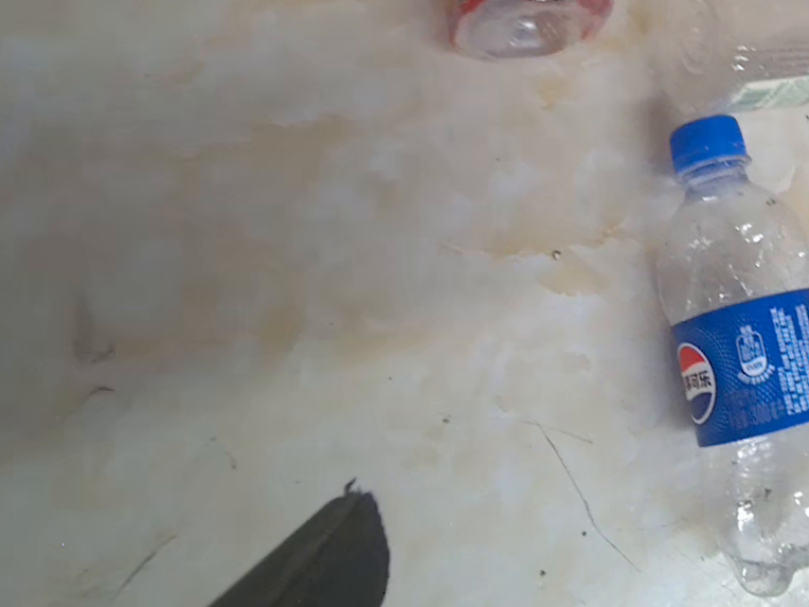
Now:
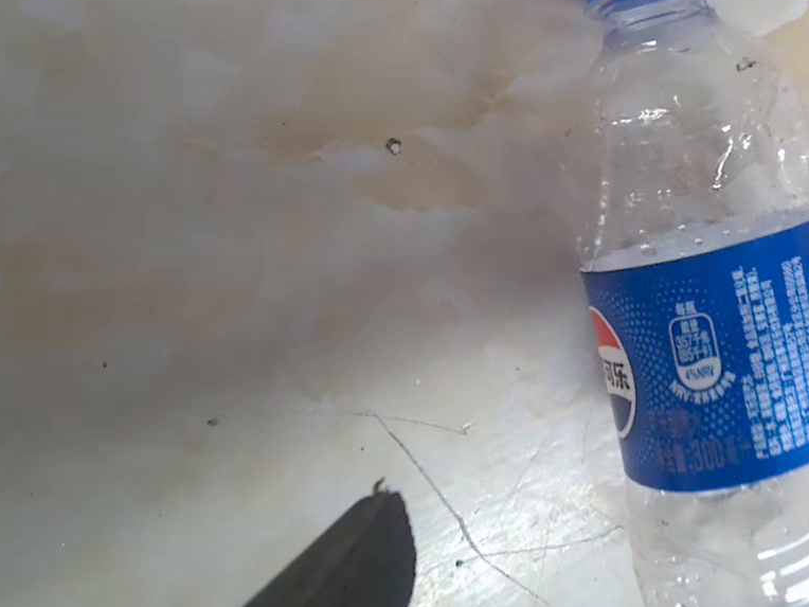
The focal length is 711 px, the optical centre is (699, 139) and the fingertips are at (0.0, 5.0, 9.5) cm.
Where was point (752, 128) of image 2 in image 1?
[775, 237]
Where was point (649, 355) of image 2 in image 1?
[724, 359]
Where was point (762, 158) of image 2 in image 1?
[782, 252]
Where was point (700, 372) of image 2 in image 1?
[754, 365]
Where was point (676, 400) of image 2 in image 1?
[741, 384]
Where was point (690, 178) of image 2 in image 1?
[742, 263]
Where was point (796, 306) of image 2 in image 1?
[805, 332]
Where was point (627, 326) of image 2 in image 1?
[709, 345]
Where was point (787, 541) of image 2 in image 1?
out of view
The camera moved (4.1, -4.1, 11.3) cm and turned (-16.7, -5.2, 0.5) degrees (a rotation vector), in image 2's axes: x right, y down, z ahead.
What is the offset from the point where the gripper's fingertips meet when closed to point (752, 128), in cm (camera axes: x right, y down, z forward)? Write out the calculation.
Same point in image 1: (775, 237)
Lens distortion: small, but non-square pixels can throw off triangulation
Depth by eye ≈ 14.6 cm
Right of the camera = (x − centre x) × depth ÷ focal length = (752 − 699) × 14.6 ÷ 711 = 1.1 cm
Down from the camera = (y − centre y) × depth ÷ focal length = (128 − 139) × 14.6 ÷ 711 = -0.2 cm
Offset = (right, down, depth) − fingertips = (1.1, -0.2, 14.6) − (0.0, 5.0, 9.5) = (1.1, -5.2, 5.1) cm
If I closed now, would that point be between the fingertips? no
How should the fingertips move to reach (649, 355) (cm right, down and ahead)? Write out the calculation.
Same point in image 1: (724, 359)
Lens distortion: small
With the camera's turn undone = (724, 359) rotated by (16.7, 5.2, -0.5) degrees = (788, 145)
Shift in y = 145 − 355 = -210 px
Pixels from centre = 145 − 139 = 6 px
Depth = (focal length × move down − pixels from centre × move ahead) ÷ shift = (711 × (-4.1) − 6 × 11.3) ÷ (-210) = (-2915.1 − 67.8) ÷ (-210) = -2982.9 ÷ (-210) = 14.2 cm
Right of the camera ≈ -1.0 cm
Down from the camera ≈ 4.0 cm
Offset = (right, down, depth) − fingertips = (-1.0, 4.0, 14.2) − (0.0, 5.0, 9.5) = (-1.0, -1.0, 4.7) cm
If I closed now, would that point be between the fingertips? no
